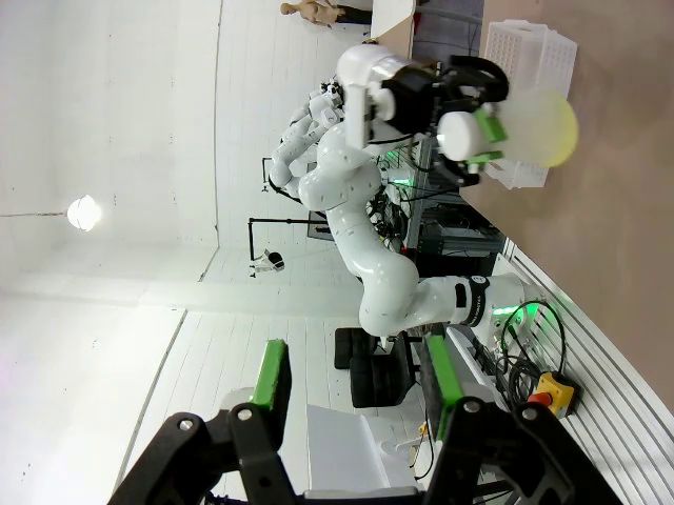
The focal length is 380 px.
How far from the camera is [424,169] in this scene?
181.7 cm

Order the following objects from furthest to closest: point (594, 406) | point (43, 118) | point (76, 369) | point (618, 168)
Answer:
point (43, 118) > point (76, 369) > point (594, 406) > point (618, 168)

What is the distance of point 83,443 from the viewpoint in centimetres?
182.2

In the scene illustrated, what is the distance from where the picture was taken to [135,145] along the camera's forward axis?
3.644 metres

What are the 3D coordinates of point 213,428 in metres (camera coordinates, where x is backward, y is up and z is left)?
(-0.096, -0.048, 0.035)

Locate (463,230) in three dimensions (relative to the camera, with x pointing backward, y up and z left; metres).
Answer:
(-2.275, 0.161, -0.770)

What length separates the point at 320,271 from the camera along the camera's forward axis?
4320 millimetres

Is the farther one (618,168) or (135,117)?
(135,117)

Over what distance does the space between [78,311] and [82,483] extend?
71.96 inches

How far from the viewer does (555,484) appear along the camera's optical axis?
0.073 meters

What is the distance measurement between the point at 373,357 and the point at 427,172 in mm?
1716

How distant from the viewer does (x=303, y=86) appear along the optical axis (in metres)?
3.663

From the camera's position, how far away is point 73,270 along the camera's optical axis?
3.468 metres

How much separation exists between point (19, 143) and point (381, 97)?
4.554 m

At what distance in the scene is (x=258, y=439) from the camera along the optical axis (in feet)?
0.290

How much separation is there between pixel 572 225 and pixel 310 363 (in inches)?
106.41

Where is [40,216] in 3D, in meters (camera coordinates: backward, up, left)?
(-3.611, 0.495, 3.626)

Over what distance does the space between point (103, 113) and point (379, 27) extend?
309.1cm

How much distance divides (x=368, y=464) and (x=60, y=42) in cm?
472.8

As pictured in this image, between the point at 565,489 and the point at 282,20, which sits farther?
the point at 282,20

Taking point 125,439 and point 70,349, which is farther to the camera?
point 70,349

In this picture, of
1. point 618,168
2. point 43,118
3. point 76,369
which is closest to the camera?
point 618,168

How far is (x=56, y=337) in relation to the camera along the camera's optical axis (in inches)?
101.49
